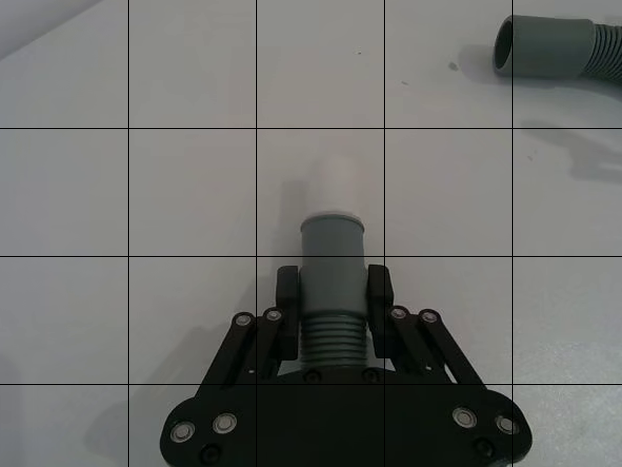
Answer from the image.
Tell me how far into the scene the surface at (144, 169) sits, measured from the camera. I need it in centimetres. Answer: 17.9 centimeters
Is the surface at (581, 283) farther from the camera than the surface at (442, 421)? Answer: yes
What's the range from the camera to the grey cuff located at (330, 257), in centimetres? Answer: 15.4 centimeters
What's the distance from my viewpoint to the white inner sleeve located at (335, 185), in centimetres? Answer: 16.7 centimeters
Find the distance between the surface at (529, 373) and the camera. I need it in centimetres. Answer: 14.9 centimeters
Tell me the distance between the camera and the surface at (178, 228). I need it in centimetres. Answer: 17.0 centimeters
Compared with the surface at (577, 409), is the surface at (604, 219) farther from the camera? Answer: yes
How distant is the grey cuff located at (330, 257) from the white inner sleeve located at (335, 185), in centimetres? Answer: 3.2 centimeters
